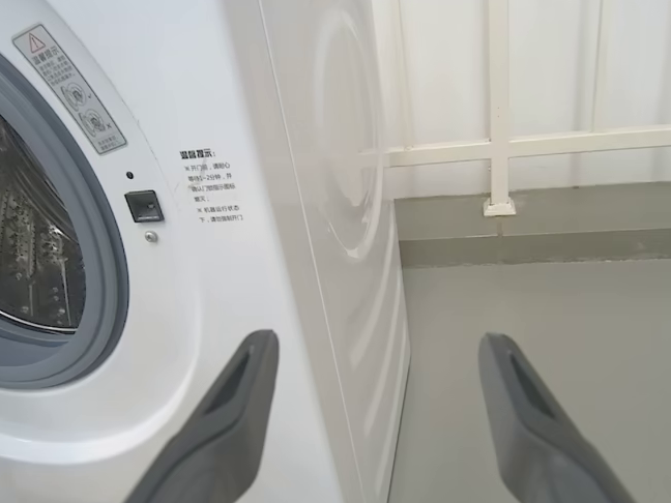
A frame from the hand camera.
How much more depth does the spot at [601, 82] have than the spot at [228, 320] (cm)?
About 65.7 cm
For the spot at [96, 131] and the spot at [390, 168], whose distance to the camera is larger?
The spot at [390, 168]
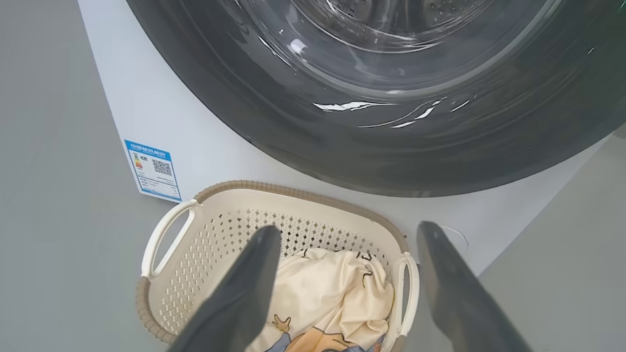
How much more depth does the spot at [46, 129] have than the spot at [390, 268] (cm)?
About 25.2 cm
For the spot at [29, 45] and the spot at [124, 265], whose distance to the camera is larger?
The spot at [29, 45]
